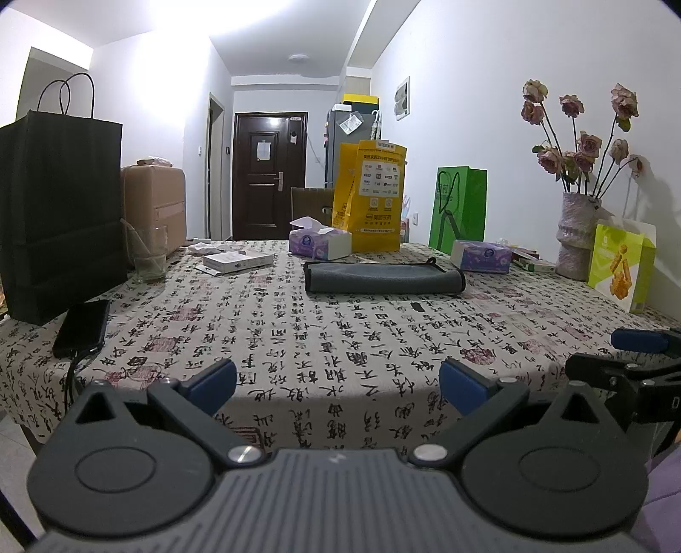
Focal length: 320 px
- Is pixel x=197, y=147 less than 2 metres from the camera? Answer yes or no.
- no
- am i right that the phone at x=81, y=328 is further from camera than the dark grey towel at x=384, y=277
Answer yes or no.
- no
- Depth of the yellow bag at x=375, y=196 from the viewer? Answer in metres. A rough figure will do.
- The camera is separated from the yellow bag at x=375, y=196 by 0.80 metres.
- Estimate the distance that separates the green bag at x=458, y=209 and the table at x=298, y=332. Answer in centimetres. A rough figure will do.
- Straight-line distance, the green bag at x=458, y=209 to the table at x=298, y=332: 67 centimetres.
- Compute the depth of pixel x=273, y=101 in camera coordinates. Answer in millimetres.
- In this image, the depth of pixel x=273, y=101 is roughly 4334 millimetres.
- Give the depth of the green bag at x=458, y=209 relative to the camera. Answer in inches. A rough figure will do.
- The green bag at x=458, y=209 is at a depth of 34 inches.
